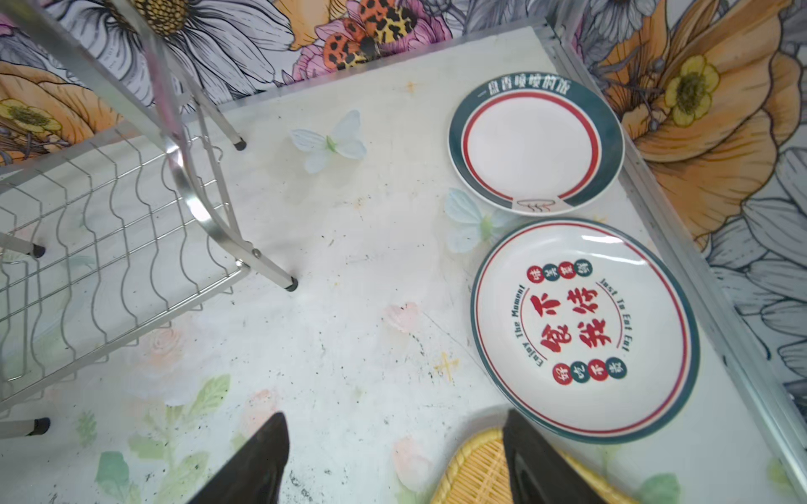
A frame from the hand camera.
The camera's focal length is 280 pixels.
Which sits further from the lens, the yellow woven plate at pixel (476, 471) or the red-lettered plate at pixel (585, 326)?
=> I'd go with the red-lettered plate.
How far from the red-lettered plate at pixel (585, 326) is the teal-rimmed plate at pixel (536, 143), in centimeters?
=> Somewhere around 21.9 cm.
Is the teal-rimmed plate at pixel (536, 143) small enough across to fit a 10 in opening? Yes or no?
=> Yes.
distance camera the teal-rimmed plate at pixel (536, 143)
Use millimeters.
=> Somewhere near 366 mm.
